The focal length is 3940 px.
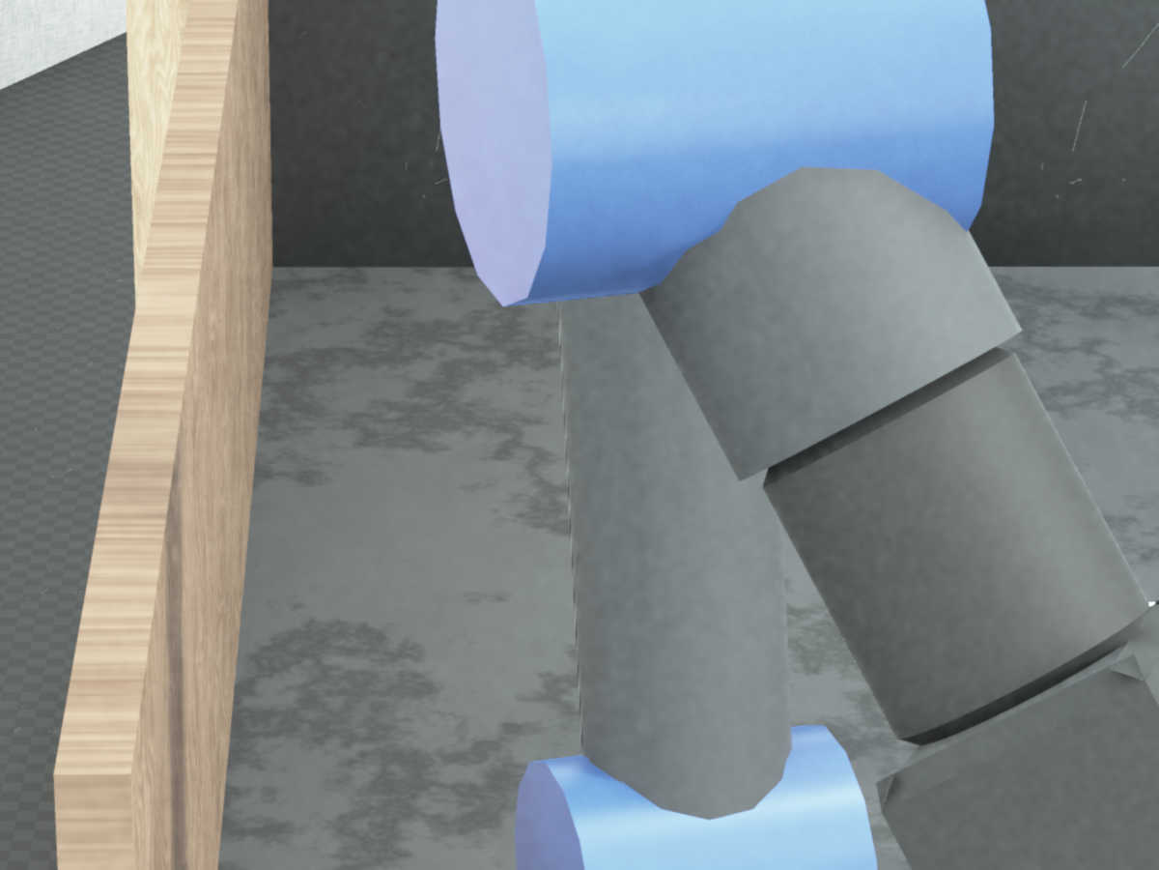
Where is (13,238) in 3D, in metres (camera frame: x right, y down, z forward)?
(-0.623, -0.216, 4.331)

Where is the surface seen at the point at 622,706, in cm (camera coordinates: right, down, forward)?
(1.2, 7.6, 110.7)

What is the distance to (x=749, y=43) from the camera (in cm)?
70.7

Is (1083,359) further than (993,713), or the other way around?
(1083,359)

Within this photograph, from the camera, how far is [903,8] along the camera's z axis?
28.22 inches

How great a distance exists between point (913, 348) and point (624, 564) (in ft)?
1.272

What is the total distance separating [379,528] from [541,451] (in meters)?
0.113

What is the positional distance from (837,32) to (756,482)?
397 mm

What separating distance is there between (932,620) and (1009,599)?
15 mm

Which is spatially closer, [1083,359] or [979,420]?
[979,420]

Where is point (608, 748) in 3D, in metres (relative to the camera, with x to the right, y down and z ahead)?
(0.008, 0.089, 1.114)

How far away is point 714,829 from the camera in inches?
43.55

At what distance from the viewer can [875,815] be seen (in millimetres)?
1513

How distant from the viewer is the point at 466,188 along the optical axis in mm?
758

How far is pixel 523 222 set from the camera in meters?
0.721

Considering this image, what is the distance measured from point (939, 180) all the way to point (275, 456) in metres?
1.114

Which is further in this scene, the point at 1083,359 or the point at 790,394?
the point at 1083,359

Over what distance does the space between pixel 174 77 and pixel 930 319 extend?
2410 mm

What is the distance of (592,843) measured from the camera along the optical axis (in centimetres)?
109.7

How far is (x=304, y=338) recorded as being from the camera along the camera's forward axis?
6.412 ft

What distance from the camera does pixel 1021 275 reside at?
2.050 metres
